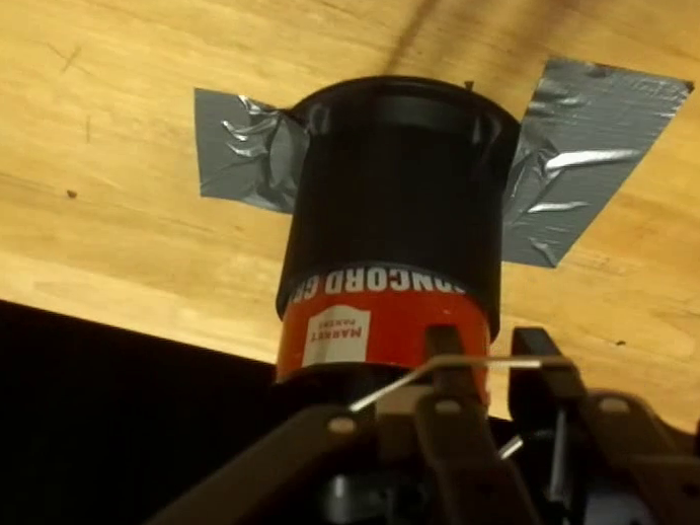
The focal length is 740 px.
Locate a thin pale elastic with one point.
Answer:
(525, 364)

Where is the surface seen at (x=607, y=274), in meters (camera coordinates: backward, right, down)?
(-0.345, 0.120, 0.005)

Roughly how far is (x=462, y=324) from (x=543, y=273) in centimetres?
13.9

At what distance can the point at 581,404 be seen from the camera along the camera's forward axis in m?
0.123

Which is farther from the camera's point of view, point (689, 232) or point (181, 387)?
point (181, 387)

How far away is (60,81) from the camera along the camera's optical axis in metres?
0.275

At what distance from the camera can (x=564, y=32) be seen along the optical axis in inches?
8.93

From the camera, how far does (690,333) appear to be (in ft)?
1.269

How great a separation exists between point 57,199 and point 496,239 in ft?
0.685

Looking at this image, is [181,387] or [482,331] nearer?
[482,331]

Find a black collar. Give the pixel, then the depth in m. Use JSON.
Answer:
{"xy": [403, 195], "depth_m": 0.243}

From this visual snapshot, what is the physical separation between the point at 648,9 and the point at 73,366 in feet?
1.794

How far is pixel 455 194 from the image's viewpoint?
0.248 m

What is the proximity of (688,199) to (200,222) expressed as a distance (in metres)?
0.212

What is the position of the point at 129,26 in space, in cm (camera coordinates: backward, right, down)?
(-24.7, -7.3, -7.8)

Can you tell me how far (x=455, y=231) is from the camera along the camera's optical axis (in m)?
0.241

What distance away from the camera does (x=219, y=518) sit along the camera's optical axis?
95 mm

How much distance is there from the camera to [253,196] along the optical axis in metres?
0.325

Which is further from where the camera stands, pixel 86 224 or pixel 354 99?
pixel 86 224
